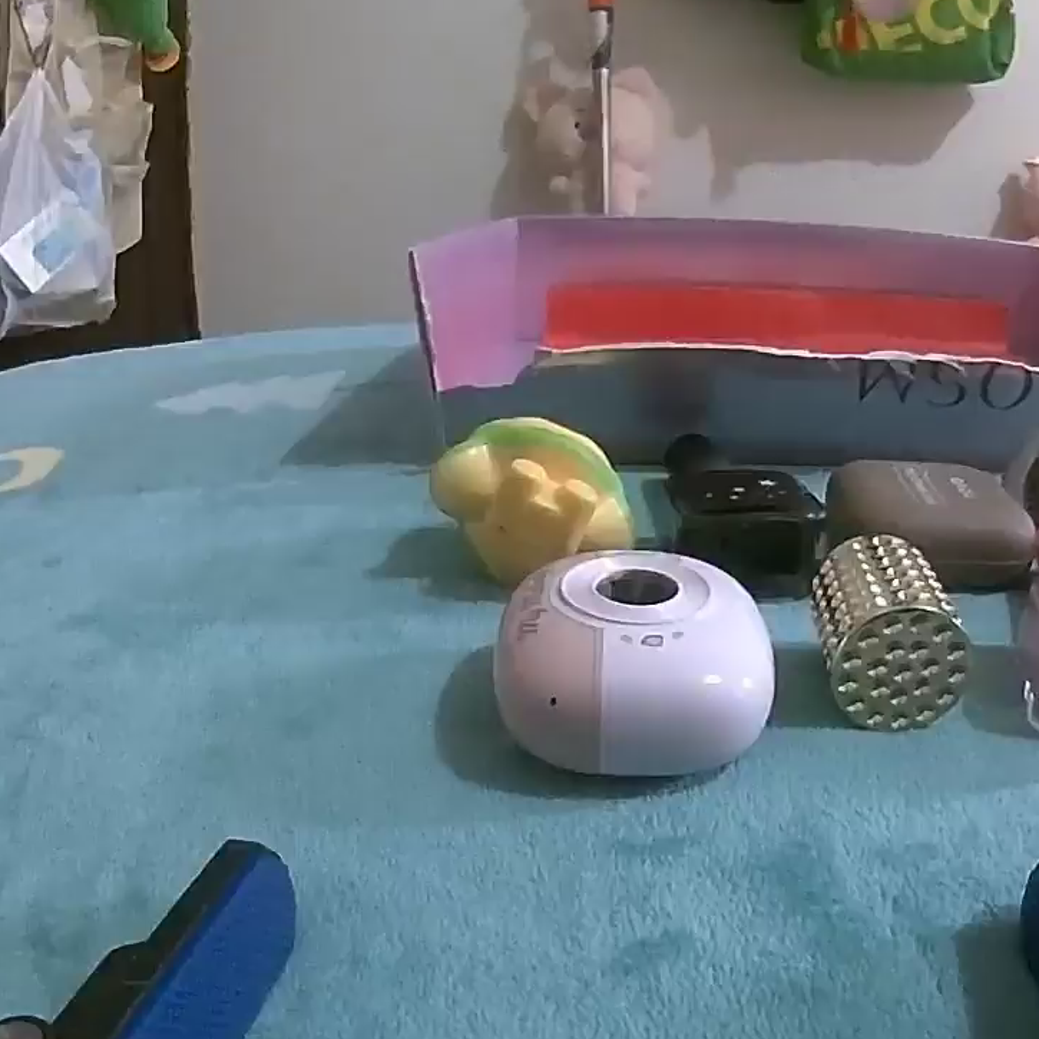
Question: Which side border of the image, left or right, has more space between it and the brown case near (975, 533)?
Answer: Left

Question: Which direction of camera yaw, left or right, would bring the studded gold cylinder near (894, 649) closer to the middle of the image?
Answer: Right

